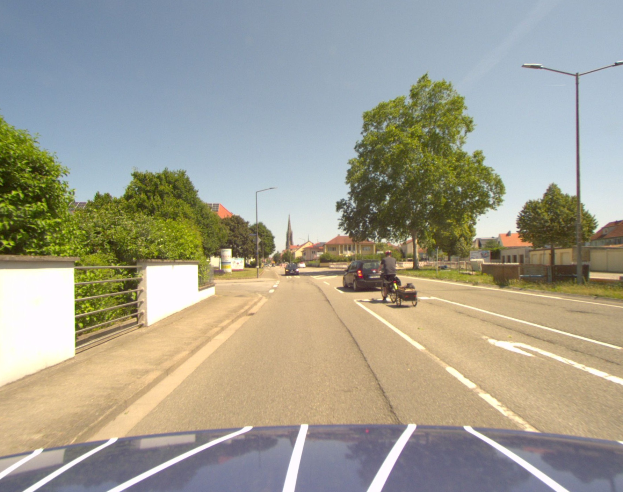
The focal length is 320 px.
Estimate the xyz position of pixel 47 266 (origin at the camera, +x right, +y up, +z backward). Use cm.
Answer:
(-402, -31, -474)

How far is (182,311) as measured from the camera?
978 centimetres

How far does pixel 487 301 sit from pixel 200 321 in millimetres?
10106

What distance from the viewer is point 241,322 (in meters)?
9.25

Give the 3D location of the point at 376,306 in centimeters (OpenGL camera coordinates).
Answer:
(233, -221, -1138)

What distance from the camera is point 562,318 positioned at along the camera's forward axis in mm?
8230

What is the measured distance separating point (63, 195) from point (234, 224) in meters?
49.4

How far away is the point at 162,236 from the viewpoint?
8.59 m

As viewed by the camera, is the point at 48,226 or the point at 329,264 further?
the point at 329,264

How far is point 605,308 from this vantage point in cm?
960

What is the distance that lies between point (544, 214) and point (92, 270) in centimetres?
3480

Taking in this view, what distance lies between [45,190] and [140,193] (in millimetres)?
28926

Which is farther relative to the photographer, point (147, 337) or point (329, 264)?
point (329, 264)

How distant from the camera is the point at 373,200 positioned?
35.3 m

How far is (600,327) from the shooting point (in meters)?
7.14

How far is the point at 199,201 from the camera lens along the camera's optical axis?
38.2 metres

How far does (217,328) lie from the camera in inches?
304

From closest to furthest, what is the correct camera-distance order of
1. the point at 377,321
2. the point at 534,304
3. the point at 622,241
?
the point at 377,321 → the point at 534,304 → the point at 622,241

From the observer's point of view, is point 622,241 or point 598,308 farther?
point 622,241

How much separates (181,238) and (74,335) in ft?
17.1

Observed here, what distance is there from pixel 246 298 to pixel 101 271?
831 centimetres

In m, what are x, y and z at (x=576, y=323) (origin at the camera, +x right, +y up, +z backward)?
(6.33, -1.87, -7.66)

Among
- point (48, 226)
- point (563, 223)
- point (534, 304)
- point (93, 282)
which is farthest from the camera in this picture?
point (563, 223)
